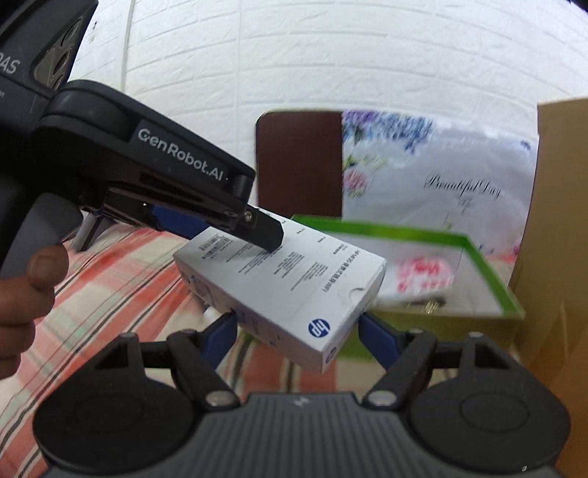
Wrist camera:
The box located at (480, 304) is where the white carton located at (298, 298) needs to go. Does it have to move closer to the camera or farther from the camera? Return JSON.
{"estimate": "farther"}
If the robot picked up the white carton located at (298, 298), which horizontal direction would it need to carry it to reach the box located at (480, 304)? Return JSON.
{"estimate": "right"}
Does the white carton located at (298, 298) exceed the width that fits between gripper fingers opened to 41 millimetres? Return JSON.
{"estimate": true}
